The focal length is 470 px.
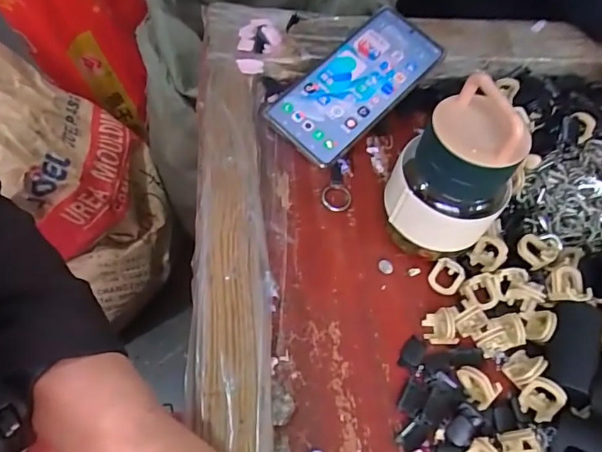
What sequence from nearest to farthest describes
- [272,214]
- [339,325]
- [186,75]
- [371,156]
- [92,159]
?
1. [339,325]
2. [272,214]
3. [371,156]
4. [186,75]
5. [92,159]

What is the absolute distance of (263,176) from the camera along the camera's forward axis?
37.7 cm

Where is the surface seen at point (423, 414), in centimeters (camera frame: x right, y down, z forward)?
(7.6, 11.7, 29.2)

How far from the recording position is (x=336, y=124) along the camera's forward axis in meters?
0.392

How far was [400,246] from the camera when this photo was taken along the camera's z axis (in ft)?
1.143

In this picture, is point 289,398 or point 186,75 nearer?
point 289,398

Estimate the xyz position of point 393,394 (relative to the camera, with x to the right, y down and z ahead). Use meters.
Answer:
(0.059, 0.108, 0.301)

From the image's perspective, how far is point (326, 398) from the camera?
295mm

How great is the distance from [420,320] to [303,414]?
104 millimetres

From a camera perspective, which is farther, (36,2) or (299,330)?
(36,2)

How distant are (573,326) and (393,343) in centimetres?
11.9

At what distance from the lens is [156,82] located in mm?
709

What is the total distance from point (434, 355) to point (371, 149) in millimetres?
179

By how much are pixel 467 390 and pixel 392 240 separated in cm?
11.3

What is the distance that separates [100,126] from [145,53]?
171 millimetres

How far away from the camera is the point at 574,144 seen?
15.80 inches

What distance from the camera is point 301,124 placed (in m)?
0.392

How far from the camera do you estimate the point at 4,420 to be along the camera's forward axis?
21.3 cm

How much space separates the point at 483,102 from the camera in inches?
11.53

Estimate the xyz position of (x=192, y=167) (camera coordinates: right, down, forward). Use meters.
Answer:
(-0.178, -0.096, 0.761)

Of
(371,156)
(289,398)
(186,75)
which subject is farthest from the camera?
(186,75)

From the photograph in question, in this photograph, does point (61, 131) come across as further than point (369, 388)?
Yes

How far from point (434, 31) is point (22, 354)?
43.1cm
